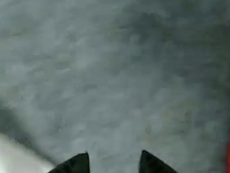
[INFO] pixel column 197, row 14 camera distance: 0.212 metres
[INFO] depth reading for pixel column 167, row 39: 0.214 metres
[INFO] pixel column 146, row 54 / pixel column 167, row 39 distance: 0.018 metres
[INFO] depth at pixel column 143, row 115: 0.216 metres
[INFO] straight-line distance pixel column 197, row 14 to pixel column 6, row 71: 0.143 metres
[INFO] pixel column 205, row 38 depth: 0.211 metres
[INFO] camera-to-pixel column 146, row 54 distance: 0.216 metres
